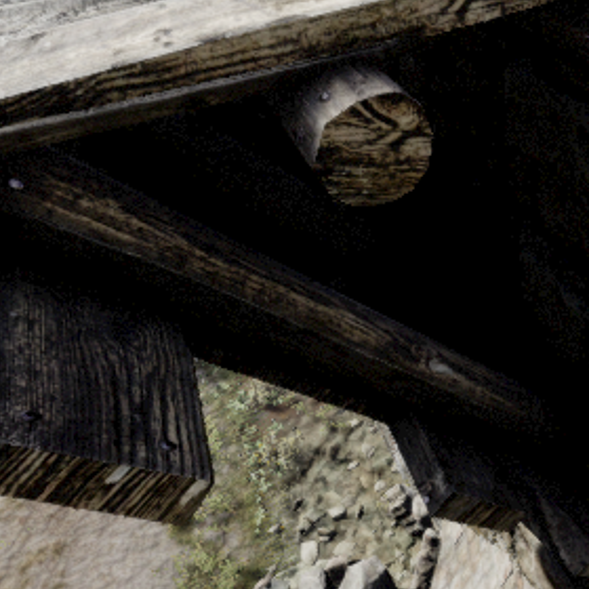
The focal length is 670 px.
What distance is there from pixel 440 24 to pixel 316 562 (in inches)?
260

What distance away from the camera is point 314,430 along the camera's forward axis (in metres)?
8.66

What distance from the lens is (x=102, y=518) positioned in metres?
8.22

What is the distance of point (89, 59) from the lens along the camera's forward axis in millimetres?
1568

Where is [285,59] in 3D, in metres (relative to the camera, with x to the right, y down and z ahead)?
(-0.02, -0.56, 1.56)

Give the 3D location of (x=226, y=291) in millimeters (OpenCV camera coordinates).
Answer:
(-169, -24, 1957)

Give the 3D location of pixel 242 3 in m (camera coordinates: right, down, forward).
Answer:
(-0.13, -0.75, 1.69)

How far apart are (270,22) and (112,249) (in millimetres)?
674

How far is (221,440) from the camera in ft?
28.8

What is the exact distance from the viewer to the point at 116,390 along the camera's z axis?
1.56 metres

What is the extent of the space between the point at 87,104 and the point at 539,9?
4.53ft

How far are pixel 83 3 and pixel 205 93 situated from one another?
0.88 metres

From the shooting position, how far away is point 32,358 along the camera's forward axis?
1.49 m

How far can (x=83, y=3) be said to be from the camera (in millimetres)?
2143

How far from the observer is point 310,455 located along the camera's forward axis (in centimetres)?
839

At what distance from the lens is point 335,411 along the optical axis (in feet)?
28.9
